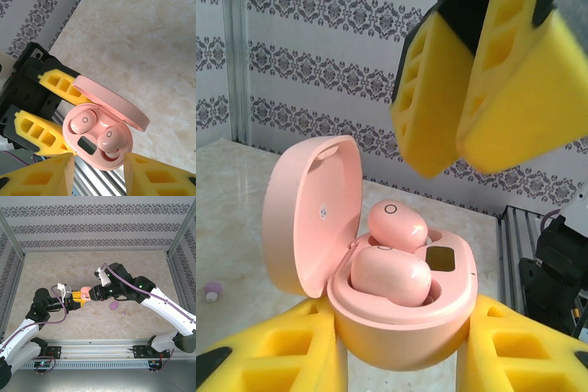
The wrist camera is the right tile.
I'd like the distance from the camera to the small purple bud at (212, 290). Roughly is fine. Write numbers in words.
forty-one centimetres
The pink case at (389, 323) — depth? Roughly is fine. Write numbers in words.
seven centimetres
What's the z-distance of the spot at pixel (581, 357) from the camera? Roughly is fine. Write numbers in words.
six centimetres
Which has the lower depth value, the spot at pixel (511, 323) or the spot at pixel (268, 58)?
the spot at pixel (511, 323)
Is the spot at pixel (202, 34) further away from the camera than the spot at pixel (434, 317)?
yep
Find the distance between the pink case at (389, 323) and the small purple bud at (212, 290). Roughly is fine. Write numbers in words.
forty-two centimetres
